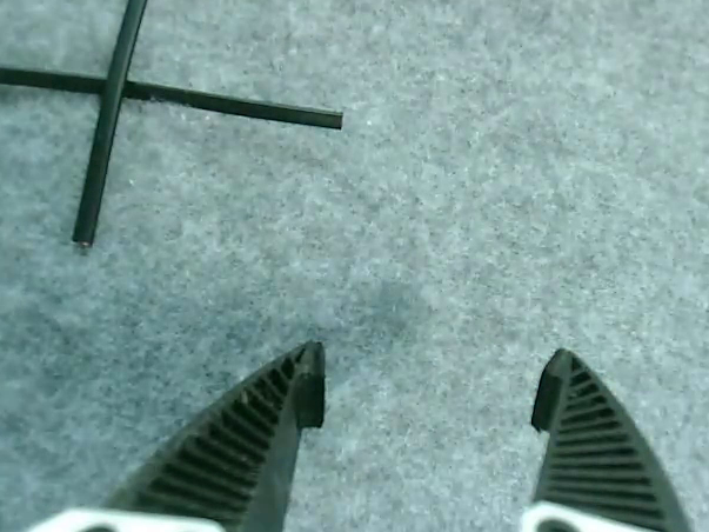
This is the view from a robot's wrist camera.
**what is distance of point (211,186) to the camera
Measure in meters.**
0.160

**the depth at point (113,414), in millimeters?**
138

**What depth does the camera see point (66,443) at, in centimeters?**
13.5

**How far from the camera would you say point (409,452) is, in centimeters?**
14.8

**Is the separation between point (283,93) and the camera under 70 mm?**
no

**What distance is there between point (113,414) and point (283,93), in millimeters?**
108

